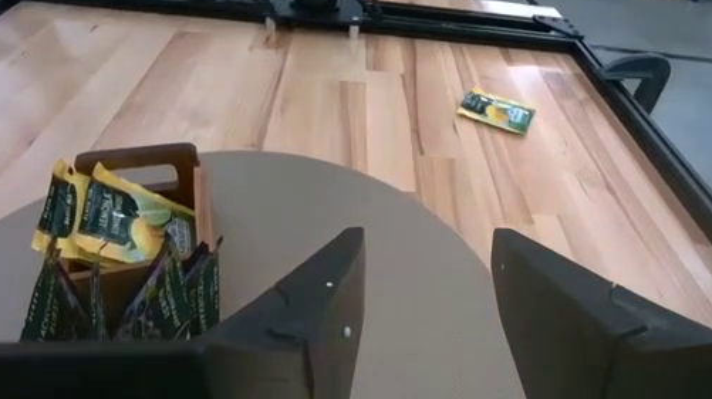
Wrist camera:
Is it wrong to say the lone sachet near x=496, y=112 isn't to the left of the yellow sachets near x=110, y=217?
no
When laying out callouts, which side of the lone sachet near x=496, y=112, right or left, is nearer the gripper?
left
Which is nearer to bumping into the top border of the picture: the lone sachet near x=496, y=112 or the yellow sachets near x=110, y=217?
the lone sachet
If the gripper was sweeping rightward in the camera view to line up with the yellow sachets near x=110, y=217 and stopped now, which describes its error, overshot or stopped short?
overshot
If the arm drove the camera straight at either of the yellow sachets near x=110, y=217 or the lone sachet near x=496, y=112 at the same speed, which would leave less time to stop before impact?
the yellow sachets
